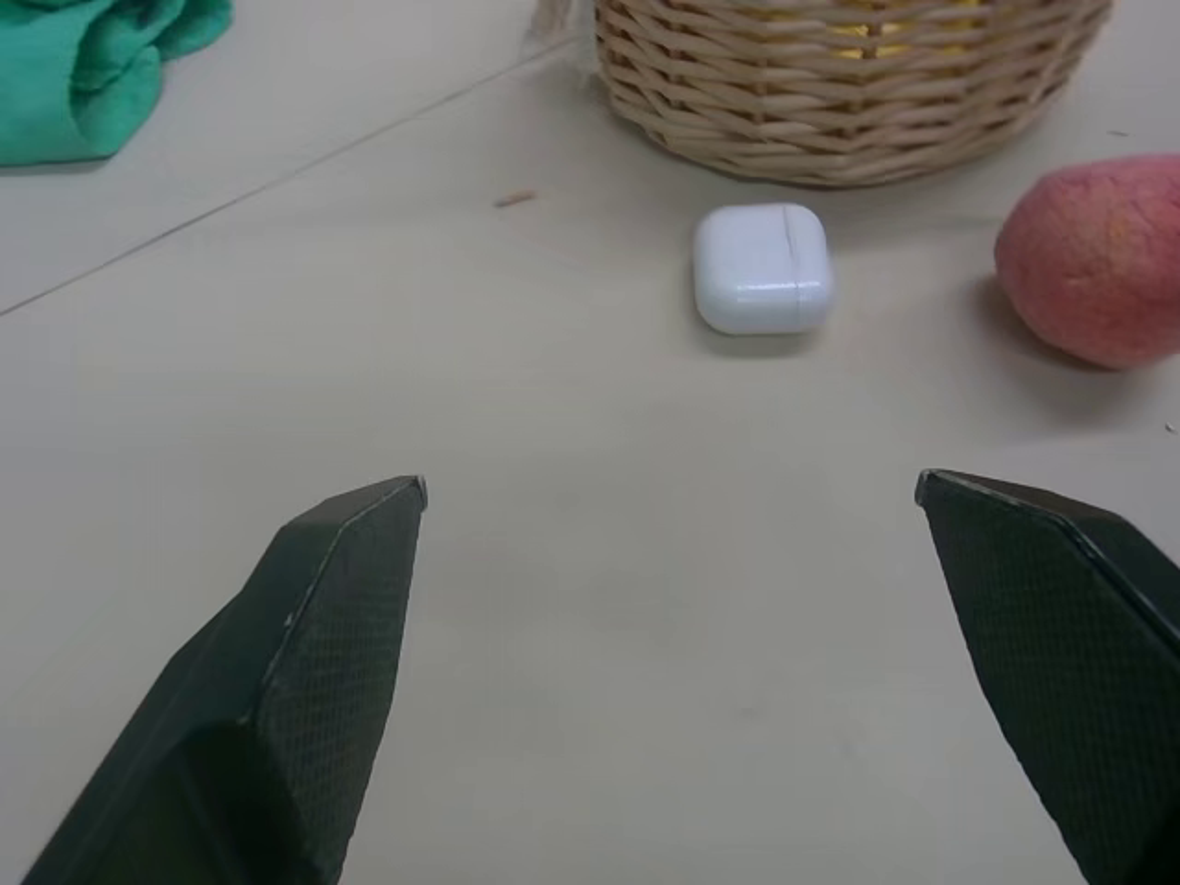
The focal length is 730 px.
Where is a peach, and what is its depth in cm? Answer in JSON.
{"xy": [1088, 249], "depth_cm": 19.4}
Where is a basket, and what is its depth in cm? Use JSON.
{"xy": [834, 93], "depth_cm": 23.9}
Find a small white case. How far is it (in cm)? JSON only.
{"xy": [760, 257], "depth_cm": 23.0}
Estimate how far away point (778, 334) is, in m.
0.234
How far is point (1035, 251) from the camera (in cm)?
20.6
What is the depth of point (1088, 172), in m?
0.202
